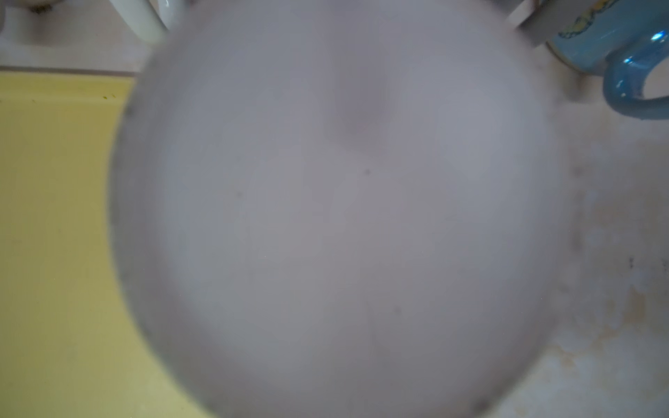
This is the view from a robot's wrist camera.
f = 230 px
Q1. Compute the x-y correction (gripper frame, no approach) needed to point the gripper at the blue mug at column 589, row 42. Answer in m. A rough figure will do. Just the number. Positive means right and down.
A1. (+0.15, -0.10)

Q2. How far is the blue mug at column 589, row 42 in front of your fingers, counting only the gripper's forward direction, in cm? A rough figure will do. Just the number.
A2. 9

